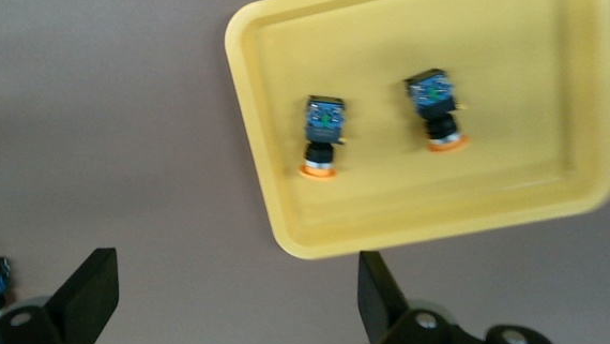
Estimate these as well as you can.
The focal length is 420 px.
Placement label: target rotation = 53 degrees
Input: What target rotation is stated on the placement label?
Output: The stated target rotation is 53 degrees.
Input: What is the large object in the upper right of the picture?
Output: It is a yellow tray with rounded corners.
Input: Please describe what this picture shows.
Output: The picture shows a view from above of a yellow tray holding two small blue and black devices with orange rims, with black gripper fingers visible at the bottom edge.
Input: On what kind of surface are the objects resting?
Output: A plain grey surface.
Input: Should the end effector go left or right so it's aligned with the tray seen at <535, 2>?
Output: right
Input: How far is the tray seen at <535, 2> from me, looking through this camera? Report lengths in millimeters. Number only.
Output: 377
